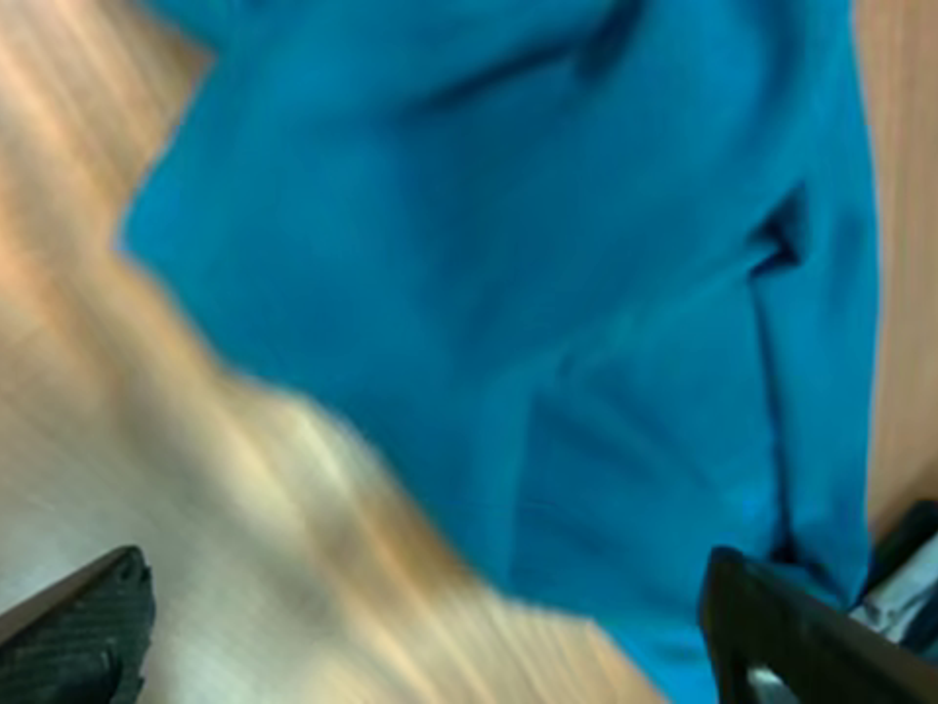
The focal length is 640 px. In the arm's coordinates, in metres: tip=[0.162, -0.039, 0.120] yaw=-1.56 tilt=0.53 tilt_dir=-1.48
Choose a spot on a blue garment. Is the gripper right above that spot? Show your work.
Blue garment: pixel (501, 216)
Spot straight below the gripper: (215, 307)
Offset right in the image ≈ 0.110 m
Offset up in the image ≈ 0.019 m
Image right, in the arm's axes = (cos(yaw), sin(yaw)) = (cos(-1.56), sin(-1.56)) = (0.011, -1.000)
Image up, in the arm's axes = (-sin(yaw), cos(yaw)) = (1.000, 0.011)
Move = offset right × image right + offset up × image up = 0.110 × (0.011, -1.000) + 0.019 × (1.000, 0.011) = (0.020, -0.110) m
Goal = tip + move = (0.162, -0.039) + (0.020, -0.110) = (0.182, -0.149) m
Distance to move = √(0.020² + (-0.110)²) = 0.112 m
Lined up (within 0.02 m)? 0.112 ≥ 0.02, so no
